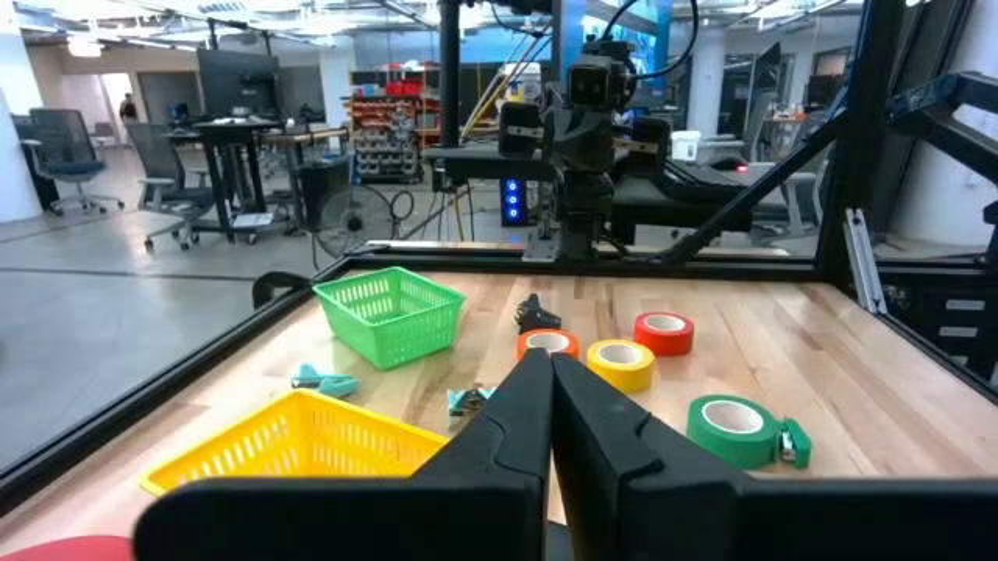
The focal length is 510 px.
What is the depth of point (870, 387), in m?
0.46
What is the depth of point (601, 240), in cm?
74.7
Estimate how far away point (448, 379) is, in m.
0.48
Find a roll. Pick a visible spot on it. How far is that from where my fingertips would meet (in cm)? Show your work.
Where the fingertips would meet: at (550, 374), depth ≈ 11.0 cm
Roll: at (618, 359), depth ≈ 48.6 cm
Ahead = object depth - fingertip depth = 48.6 - 11.0 = 37.6 cm
Right of the fingertips ≈ 10.0 cm
Down from the fingertips ≈ 5.1 cm
Distance = √(ahead² + right² + down²) = √(37.6² + 10.0² + 5.1²) = 39.2 cm
